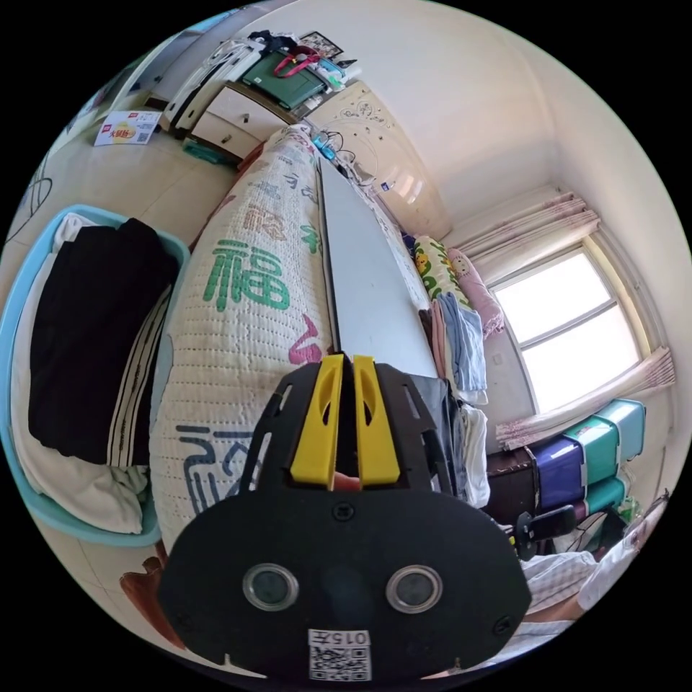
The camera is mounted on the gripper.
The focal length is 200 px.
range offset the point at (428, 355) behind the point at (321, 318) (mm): 422
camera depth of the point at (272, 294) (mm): 234
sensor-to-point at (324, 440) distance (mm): 72
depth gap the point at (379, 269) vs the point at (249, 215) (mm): 350
